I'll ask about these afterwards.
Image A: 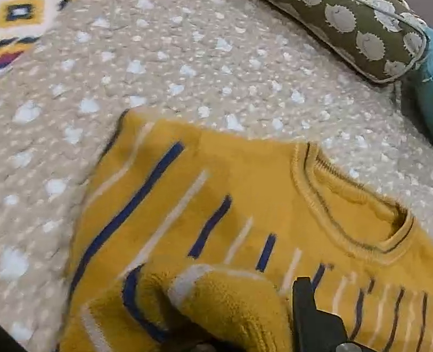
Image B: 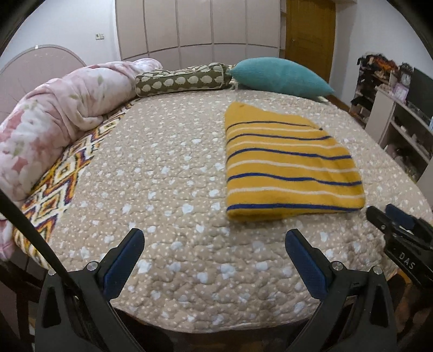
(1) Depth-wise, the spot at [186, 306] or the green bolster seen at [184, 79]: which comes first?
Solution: the spot at [186, 306]
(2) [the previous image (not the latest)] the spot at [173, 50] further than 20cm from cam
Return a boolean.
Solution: true
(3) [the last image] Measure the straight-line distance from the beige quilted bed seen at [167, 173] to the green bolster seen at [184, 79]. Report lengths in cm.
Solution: approximately 47.9cm
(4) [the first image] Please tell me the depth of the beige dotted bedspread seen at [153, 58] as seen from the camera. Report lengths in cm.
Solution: approximately 26.1cm
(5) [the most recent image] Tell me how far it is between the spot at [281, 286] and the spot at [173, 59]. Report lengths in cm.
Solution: approximately 236.4cm
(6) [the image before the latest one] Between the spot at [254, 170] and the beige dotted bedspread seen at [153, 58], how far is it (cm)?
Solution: approximately 12.8cm
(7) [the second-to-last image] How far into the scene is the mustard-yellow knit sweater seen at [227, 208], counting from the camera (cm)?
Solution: approximately 18.7cm
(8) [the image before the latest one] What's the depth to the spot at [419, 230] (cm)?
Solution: approximately 27.8cm
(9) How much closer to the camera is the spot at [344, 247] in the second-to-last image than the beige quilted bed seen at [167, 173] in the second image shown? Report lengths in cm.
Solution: 3.8cm
